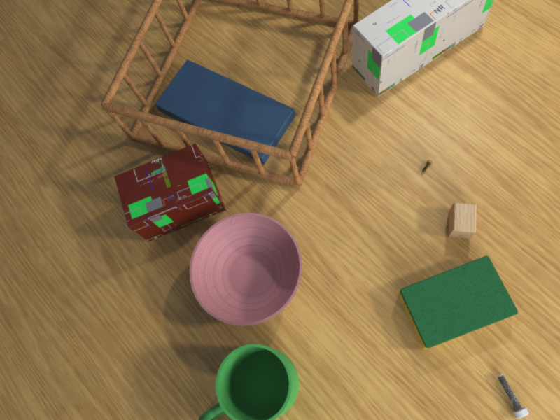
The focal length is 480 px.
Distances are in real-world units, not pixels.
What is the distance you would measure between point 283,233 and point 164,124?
0.668 feet

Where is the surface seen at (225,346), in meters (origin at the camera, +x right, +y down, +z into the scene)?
(-0.069, 0.172, 0.605)

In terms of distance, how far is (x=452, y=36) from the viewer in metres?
0.671

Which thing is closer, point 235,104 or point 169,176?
point 169,176

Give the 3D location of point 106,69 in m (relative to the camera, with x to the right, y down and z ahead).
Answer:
(-0.277, -0.224, 0.770)

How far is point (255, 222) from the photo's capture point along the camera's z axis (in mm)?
618

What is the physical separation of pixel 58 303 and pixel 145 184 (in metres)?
0.208

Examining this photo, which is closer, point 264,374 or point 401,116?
point 264,374

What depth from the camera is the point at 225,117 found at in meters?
0.689

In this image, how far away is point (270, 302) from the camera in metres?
0.604

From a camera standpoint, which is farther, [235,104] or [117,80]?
[235,104]

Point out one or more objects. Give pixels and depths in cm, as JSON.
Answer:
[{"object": "bowl", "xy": [246, 269], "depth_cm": 62.9}, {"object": "block", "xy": [462, 220], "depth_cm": 58.5}, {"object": "box", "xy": [225, 107], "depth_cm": 69.4}]

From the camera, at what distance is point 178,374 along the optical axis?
0.601 meters

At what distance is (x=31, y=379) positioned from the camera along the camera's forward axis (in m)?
0.624

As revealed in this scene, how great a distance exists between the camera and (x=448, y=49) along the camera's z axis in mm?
696

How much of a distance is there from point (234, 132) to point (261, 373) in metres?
0.324

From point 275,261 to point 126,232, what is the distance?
0.217 m

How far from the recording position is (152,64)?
0.708 m
